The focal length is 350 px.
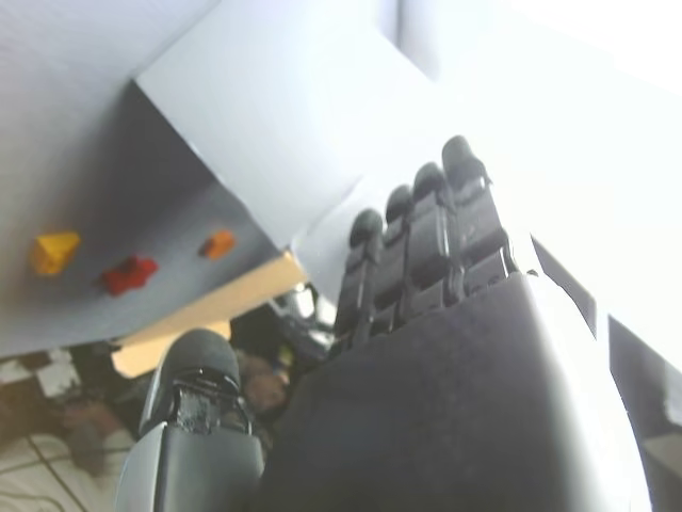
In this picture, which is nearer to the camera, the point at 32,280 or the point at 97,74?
the point at 97,74

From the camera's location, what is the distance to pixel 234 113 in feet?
0.755

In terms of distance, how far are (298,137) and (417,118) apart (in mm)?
75

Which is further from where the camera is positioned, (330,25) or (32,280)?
(32,280)

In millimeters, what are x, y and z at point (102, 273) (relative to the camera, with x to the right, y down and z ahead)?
(-303, 1, 404)

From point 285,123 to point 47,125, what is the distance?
15.8 cm

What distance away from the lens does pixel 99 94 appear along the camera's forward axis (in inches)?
9.23

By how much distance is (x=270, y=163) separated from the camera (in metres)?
0.224

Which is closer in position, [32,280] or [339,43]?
[339,43]

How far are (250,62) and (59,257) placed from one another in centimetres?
24.0

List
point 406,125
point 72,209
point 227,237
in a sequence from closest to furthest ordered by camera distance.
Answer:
point 406,125 → point 72,209 → point 227,237

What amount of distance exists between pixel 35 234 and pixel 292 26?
27.1 cm

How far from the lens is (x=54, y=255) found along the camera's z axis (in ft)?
0.983

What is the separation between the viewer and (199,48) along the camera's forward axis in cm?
23.6

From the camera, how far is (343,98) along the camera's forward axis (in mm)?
224

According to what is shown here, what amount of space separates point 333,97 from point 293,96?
0.085ft

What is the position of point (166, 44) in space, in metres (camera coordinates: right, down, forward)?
(-0.136, -0.157, 0.238)

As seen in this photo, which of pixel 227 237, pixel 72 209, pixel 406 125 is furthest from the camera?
pixel 227 237

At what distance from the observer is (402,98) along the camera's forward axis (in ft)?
0.722

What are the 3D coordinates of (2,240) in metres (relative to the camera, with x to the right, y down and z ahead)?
(-0.288, -0.025, 0.271)

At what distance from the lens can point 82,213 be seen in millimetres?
310

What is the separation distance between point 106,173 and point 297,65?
0.193 meters

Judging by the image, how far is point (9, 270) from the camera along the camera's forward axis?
30.0 centimetres
